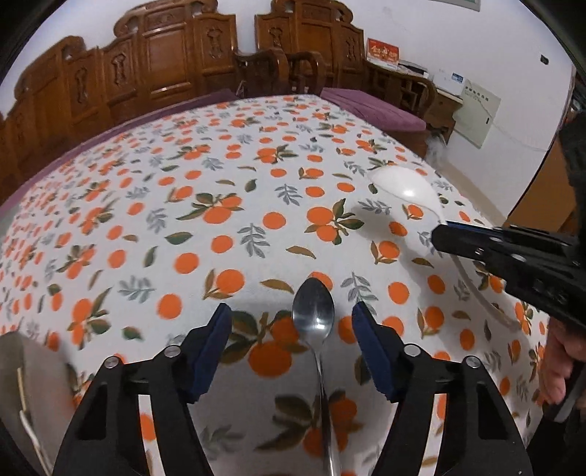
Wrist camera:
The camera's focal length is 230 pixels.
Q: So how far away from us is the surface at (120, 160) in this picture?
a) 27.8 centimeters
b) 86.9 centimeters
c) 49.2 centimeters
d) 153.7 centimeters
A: a) 27.8 centimeters
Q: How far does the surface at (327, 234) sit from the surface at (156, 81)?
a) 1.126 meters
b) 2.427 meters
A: a) 1.126 meters
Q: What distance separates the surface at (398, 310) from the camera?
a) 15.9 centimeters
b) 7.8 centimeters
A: a) 15.9 centimeters
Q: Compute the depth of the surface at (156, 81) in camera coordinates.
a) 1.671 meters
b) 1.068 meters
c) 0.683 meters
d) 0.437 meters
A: c) 0.683 meters
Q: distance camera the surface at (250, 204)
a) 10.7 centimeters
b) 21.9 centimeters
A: b) 21.9 centimeters
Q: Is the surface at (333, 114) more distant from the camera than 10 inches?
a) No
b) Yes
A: b) Yes
